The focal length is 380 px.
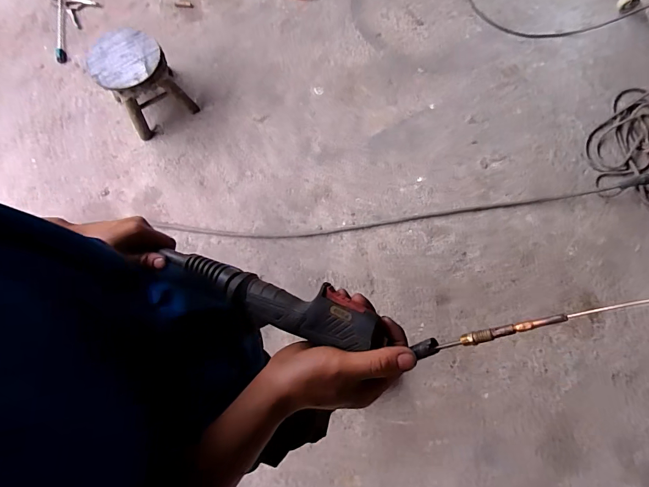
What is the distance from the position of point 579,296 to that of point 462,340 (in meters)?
1.465

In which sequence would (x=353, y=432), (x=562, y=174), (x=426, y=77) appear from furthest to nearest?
(x=426, y=77)
(x=562, y=174)
(x=353, y=432)

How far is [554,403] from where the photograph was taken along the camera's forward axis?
1.370 metres

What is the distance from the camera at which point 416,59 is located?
5.882 feet

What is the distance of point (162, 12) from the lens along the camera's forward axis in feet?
5.972

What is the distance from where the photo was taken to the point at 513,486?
4.288ft

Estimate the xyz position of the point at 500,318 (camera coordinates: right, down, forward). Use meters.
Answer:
(0.680, 0.288, 1.425)

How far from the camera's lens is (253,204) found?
1.551m

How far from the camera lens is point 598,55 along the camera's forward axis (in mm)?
1750

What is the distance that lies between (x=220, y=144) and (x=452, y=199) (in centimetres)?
101.3

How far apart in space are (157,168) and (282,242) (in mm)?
633

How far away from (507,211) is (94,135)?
1806 mm

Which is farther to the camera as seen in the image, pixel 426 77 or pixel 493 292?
pixel 426 77

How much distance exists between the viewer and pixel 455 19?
1.877 metres

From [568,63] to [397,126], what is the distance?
94.6cm

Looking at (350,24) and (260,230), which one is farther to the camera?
(350,24)

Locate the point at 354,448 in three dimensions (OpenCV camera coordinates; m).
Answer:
(0.110, 0.731, 1.358)

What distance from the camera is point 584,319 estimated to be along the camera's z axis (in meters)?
1.427

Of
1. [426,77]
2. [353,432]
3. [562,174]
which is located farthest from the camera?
[426,77]

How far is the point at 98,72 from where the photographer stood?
140.3 cm

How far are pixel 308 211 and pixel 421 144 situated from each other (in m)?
0.589

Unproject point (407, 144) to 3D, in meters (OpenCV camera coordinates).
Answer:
(0.366, -0.437, 1.627)

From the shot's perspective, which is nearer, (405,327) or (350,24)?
(405,327)
